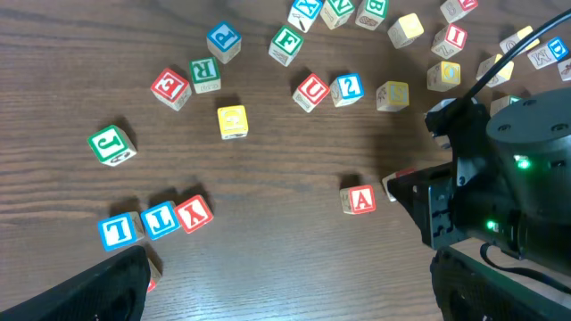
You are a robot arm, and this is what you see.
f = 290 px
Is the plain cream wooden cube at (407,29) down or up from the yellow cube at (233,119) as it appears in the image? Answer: up
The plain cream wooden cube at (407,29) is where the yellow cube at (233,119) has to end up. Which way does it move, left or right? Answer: right
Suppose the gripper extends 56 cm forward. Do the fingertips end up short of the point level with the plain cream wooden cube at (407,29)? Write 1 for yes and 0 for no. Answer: 0
